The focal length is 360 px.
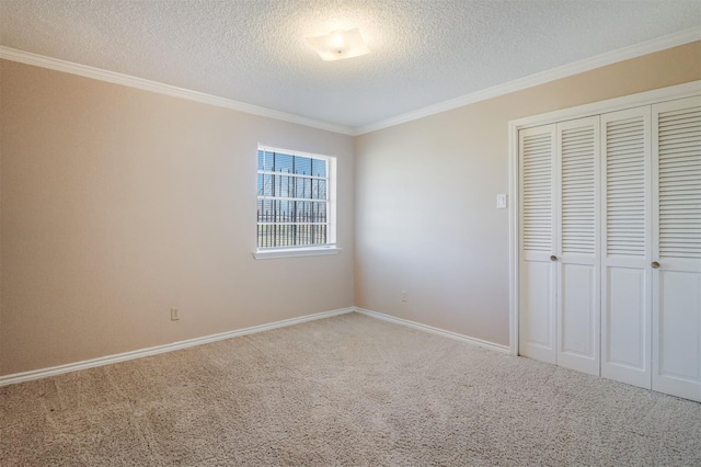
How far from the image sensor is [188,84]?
3322mm

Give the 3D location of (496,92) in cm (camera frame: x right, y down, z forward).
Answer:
(139, -134, 340)

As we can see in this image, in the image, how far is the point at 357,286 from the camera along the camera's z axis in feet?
16.2

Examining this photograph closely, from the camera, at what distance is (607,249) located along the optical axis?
110 inches

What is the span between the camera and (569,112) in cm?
296

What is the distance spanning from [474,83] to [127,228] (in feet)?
11.2

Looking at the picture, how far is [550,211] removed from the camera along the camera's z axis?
3117 mm

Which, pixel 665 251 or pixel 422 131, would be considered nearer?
pixel 665 251

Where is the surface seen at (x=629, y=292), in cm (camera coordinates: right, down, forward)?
(212, 44, 271)

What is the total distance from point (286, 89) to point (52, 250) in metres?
2.40

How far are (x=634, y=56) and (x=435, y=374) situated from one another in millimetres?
2836

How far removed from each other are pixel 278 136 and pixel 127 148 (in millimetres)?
1574

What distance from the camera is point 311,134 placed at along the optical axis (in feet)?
14.7

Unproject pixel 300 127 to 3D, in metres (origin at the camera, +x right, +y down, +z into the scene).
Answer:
(-0.61, -1.30, 4.38)

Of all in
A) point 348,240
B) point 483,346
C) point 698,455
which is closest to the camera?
point 698,455

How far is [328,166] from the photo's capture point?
15.8ft

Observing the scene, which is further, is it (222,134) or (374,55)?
(222,134)

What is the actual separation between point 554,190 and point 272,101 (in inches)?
113

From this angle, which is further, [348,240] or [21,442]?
[348,240]

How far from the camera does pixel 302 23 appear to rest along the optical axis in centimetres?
232

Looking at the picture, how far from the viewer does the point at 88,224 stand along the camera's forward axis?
9.80 ft

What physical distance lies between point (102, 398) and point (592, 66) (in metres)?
4.40

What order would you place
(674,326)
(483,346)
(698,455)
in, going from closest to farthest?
1. (698,455)
2. (674,326)
3. (483,346)
